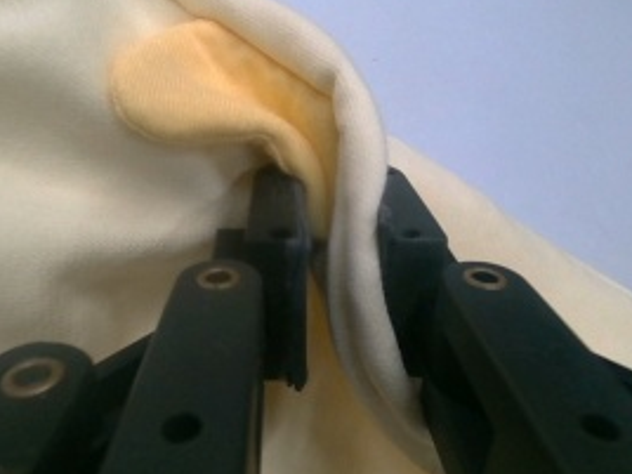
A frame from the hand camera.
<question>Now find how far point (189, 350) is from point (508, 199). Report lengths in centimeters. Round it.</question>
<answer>15cm</answer>
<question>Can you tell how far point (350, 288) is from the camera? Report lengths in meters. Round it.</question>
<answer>0.09m</answer>
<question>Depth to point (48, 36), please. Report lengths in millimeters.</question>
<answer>110mm</answer>
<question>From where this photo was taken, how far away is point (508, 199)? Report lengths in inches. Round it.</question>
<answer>7in</answer>
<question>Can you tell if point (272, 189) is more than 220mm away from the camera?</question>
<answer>no</answer>
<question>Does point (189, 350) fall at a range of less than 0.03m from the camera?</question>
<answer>no</answer>
